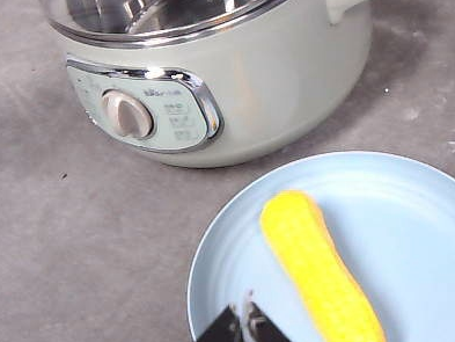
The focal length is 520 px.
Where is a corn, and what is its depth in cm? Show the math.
Position in the image: (323, 278)
Endpoints: (301, 298), (349, 272)
Apparent span = √((349 - 301)² + (298 - 272)²) = 55 px
Real span ≈ 3.4 cm
Distance = focal length · real span / apparent span = 520 · 3.4 / 55 = 32.1 cm
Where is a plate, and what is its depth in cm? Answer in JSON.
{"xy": [441, 276], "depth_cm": 33.1}
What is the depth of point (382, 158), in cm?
37.1
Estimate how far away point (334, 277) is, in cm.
32.1
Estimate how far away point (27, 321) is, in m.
0.388
